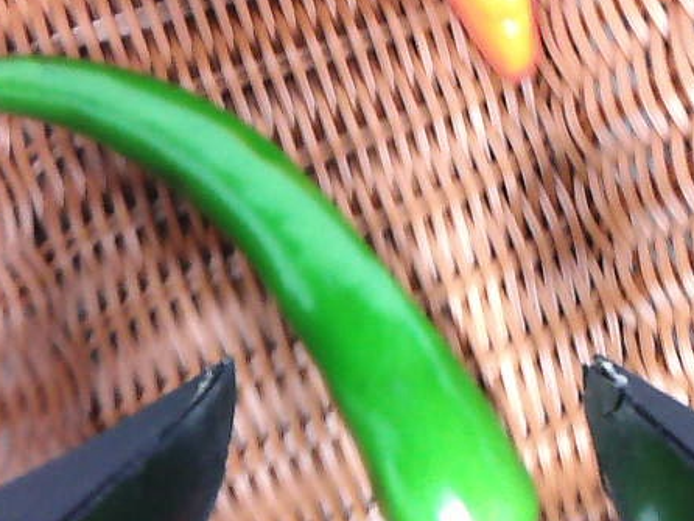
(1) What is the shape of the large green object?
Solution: It is long and curved, tapering towards one end.
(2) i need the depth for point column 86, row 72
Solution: Somewhere near 158 millimetres.
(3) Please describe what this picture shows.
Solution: The picture shows a long green pepper and the tip of an orange and yellow object on a brown woven surface, with two dark gripper fingers at the lower edges.
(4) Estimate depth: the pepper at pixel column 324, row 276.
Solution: Estimated at 148 millimetres.
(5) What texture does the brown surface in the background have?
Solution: It has a woven, wicker-like texture.
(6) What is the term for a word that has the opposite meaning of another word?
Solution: Such a word is called an antonym.
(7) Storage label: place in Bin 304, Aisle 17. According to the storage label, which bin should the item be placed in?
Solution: Bin 304.
